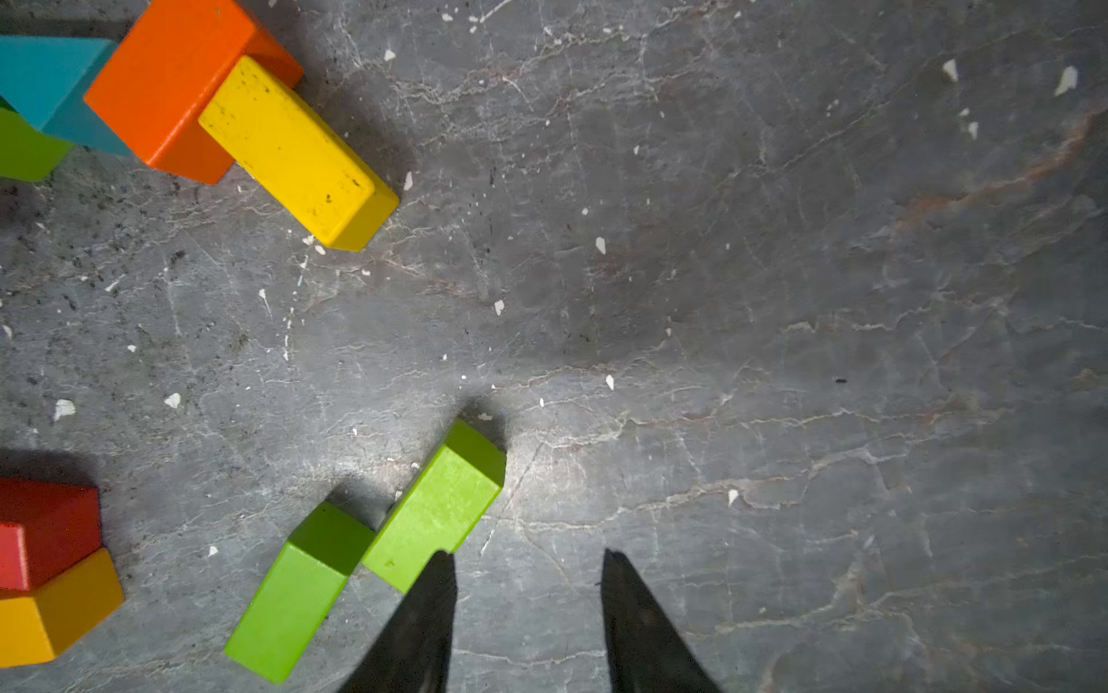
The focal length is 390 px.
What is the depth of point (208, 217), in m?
0.166
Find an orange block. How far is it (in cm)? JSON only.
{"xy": [186, 41], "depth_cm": 12.8}
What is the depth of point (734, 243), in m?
0.167
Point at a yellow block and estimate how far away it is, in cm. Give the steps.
Pixel: (259, 121)
Edge pixels: (267, 189), (328, 126)
Size in pixels = √((328 − 267)² + (189 − 126)²) = 88 px
True size ≈ 3.0 cm
Distance from the camera = focal length × true size / size in pixels = 390 × 3.0 / 88 = 13.3 cm
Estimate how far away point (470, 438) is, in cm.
16.9
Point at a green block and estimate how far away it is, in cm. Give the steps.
Pixel: (329, 542)
Edge pixels: (268, 573), (329, 610)
Size in pixels = √((329 − 268)² + (610 − 573)²) = 71 px
True size ≈ 2.8 cm
Distance from the camera = focal length × true size / size in pixels = 390 × 2.8 / 71 = 15.4 cm
